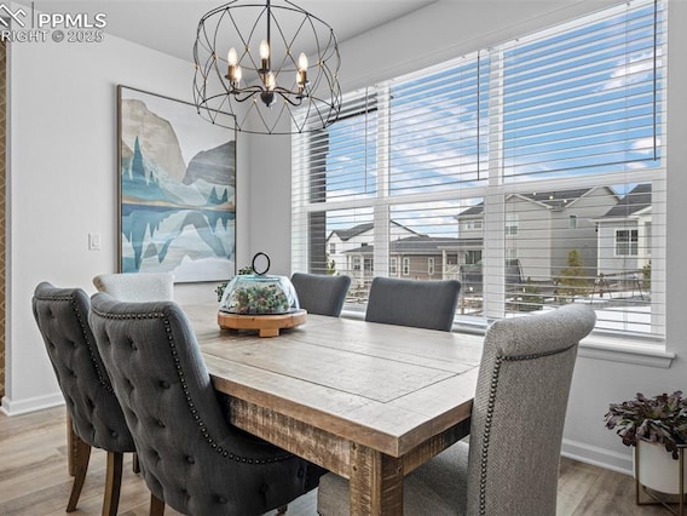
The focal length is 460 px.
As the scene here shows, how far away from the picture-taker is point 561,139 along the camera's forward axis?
99.3 inches

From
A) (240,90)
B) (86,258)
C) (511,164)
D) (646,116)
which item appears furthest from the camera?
(86,258)

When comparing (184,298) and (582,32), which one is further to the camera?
(184,298)

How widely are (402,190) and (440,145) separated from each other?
0.42 meters

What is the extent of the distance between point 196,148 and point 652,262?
3416mm

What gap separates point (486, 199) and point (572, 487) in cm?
159

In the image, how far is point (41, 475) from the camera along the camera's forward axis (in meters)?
2.23

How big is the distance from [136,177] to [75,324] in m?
2.27

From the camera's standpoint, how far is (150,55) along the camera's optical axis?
371 cm

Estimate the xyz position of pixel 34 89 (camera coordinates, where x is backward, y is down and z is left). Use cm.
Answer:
(-310, -113, 207)

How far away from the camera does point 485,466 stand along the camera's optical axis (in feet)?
3.46

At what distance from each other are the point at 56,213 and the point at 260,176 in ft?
5.66

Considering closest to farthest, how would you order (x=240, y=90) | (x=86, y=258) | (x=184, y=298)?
(x=240, y=90) < (x=86, y=258) < (x=184, y=298)

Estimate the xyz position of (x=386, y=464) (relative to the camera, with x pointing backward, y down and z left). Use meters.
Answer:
(-1.00, 0.45, -0.09)

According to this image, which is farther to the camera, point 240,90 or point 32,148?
point 32,148

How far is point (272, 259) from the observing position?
424cm

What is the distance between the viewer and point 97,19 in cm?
324

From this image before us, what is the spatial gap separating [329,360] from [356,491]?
21.8 inches

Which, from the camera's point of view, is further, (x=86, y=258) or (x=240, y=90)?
(x=86, y=258)

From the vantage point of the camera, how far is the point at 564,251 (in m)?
2.53

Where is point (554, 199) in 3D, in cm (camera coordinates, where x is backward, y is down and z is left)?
(-257, -32, -117)

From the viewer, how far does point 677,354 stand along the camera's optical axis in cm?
213

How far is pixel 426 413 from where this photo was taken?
1049 millimetres
